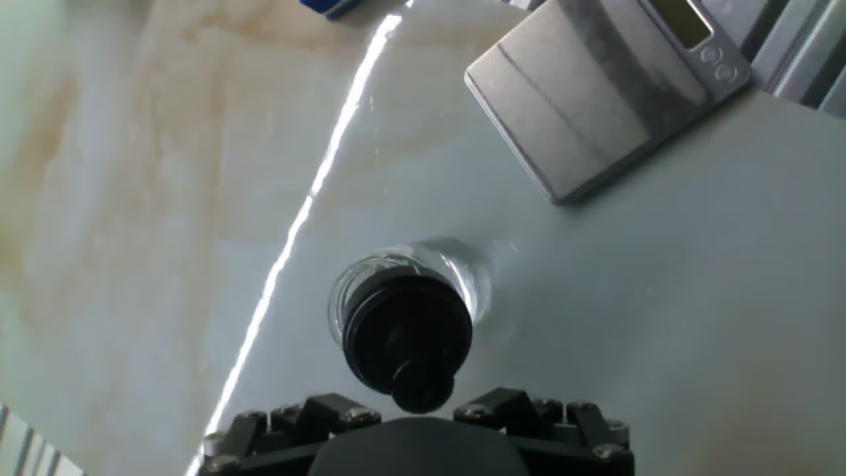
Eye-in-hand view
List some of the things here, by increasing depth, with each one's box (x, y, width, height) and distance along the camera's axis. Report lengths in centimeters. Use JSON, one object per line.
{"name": "clear bottle with black cap", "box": [329, 238, 163, 176], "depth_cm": 28.2}
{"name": "silver digital scale", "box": [465, 0, 286, 204], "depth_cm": 34.4}

